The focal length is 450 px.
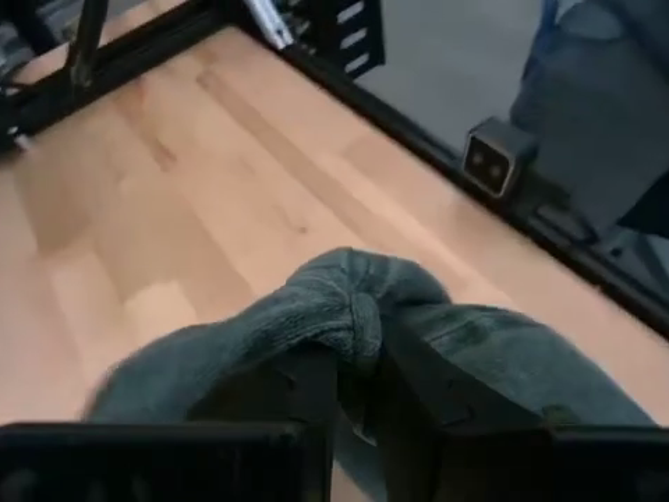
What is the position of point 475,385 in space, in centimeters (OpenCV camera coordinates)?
(2.1, 2.0, 6.9)

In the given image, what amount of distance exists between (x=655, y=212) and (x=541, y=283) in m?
0.107

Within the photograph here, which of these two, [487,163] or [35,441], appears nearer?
[35,441]

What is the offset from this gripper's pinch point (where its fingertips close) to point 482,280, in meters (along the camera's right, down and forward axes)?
(0.107, 0.002, 0.235)

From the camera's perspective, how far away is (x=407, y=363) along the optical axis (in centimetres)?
7.7

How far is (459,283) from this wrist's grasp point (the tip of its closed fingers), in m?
0.251

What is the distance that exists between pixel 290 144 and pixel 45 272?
0.863ft

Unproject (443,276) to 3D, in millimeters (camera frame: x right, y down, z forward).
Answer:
(83, 20, 348)

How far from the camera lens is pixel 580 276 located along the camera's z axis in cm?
34.7

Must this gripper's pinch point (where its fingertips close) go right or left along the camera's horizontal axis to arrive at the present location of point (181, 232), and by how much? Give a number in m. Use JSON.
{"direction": "left", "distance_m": 0.145}

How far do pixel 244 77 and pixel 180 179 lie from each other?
0.164m

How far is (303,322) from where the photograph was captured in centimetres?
10.0

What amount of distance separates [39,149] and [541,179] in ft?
1.750

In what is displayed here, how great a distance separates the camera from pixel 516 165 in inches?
13.18

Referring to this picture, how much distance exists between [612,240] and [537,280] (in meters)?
0.059

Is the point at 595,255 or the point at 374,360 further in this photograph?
the point at 595,255

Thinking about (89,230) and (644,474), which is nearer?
(644,474)

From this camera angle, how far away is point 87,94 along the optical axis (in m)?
0.543

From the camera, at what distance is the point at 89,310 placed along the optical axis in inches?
14.69

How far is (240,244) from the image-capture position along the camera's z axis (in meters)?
0.389

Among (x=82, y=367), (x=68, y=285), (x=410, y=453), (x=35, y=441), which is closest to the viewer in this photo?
(x=35, y=441)

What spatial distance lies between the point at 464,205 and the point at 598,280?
113 mm

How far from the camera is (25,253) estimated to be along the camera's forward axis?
1.390 ft

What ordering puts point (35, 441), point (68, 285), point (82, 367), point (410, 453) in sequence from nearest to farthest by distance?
point (35, 441), point (410, 453), point (82, 367), point (68, 285)

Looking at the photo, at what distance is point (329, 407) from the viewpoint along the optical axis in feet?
0.205

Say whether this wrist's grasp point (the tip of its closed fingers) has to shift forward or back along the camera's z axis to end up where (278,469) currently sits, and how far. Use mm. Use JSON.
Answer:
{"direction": "back", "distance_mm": 75}

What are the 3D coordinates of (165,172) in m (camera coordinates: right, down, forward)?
(-0.175, -0.081, 0.457)
